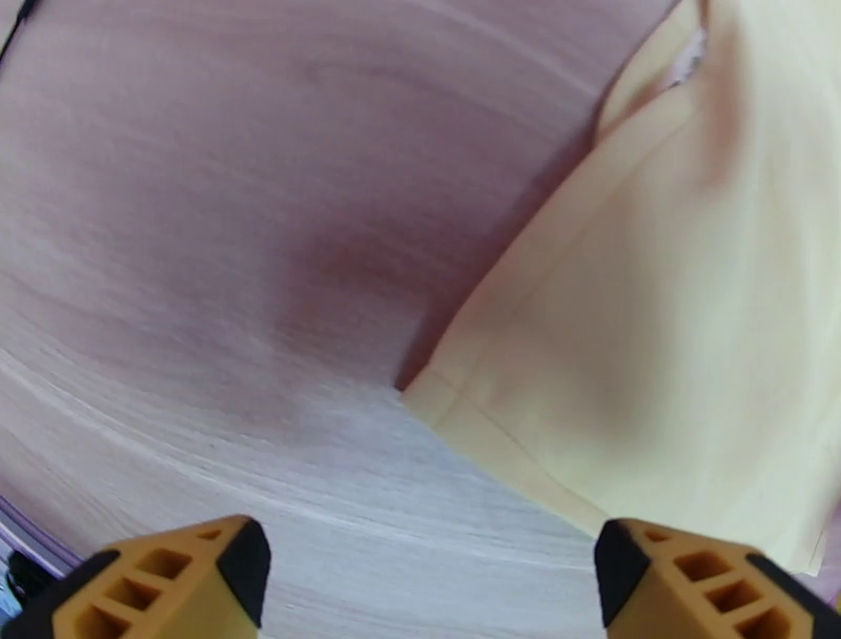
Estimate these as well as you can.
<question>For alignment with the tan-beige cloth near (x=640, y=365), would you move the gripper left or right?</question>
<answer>right</answer>
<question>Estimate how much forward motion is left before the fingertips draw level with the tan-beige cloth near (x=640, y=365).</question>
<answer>~7.2 centimeters</answer>
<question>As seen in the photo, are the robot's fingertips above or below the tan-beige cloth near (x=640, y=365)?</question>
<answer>below</answer>
